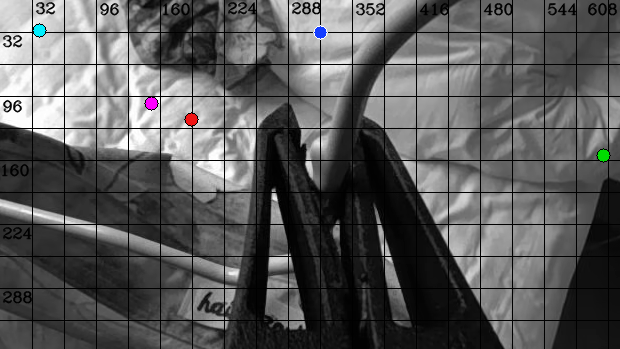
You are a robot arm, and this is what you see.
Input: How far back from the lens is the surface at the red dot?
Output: 103.6 cm
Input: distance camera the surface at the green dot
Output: 114.3 cm
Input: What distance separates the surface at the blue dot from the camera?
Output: 105.1 cm
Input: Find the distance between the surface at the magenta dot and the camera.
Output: 103.2 cm
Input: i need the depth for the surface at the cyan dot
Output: 103.0 cm
